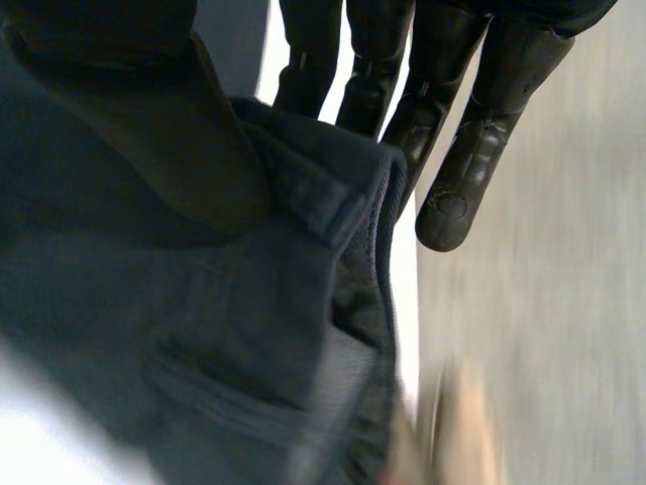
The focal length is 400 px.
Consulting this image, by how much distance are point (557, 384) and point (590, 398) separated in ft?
0.140

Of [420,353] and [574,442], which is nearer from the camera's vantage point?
[574,442]

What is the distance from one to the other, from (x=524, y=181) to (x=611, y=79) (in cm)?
19.3

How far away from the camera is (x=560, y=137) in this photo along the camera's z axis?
0.632m

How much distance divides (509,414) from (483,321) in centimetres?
14.5

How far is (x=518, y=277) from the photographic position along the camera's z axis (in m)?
0.636

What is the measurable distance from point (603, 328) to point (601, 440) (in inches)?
6.04

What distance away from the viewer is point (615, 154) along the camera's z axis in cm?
58.9

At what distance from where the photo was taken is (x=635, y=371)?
0.542m

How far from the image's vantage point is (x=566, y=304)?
59.6cm

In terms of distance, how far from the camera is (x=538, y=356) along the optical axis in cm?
60.6

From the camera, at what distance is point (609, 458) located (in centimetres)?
54.5

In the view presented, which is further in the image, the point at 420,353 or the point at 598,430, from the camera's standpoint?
the point at 420,353

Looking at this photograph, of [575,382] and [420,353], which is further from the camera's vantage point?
[420,353]

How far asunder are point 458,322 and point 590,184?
0.972ft

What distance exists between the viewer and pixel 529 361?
611 millimetres

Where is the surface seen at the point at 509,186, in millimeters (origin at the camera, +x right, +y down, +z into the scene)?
(317, -88, 662)

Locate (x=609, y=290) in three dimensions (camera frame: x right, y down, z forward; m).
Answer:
(0.420, 0.074, 0.570)

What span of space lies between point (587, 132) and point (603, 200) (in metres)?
0.110

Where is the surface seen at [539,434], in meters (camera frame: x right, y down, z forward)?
(0.330, 0.294, 0.591)

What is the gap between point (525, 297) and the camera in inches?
24.66
